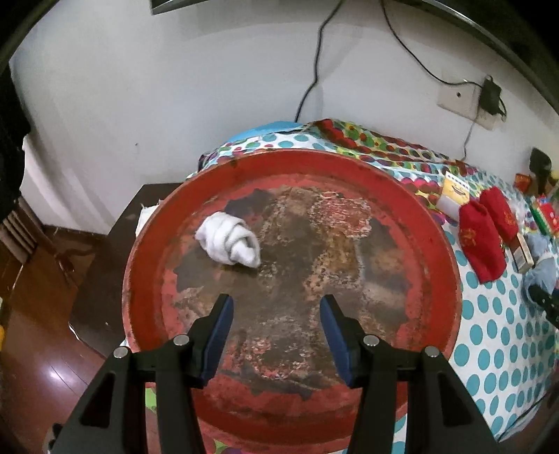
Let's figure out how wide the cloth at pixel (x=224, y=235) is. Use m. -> 0.044
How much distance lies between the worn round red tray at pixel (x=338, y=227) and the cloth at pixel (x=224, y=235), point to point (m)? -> 0.127
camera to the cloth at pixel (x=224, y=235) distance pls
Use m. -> 0.183
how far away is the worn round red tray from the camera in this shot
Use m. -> 0.234
